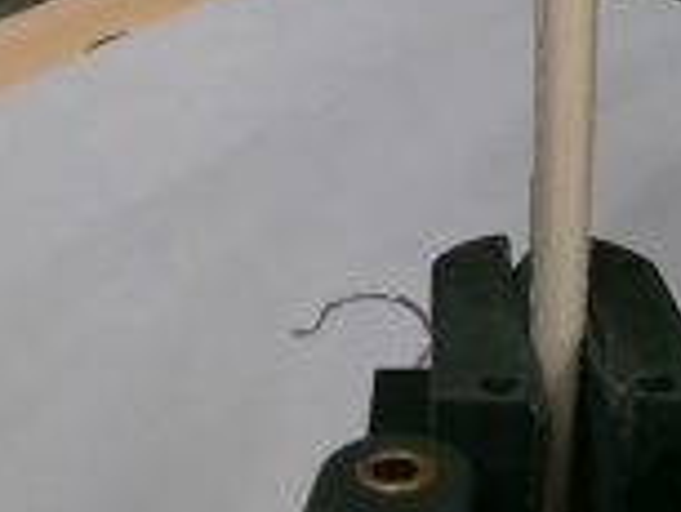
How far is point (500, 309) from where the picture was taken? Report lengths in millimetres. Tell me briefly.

Roughly 93mm from the viewpoint.

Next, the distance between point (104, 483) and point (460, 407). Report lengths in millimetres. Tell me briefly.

That's roughly 277mm.

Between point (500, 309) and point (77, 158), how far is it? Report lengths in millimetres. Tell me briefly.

That's roughly 398mm.

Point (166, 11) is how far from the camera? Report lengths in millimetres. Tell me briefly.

About 604mm.

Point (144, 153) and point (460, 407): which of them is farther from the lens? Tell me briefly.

Point (144, 153) is more distant.

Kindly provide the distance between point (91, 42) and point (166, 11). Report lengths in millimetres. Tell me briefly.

About 53mm apart.

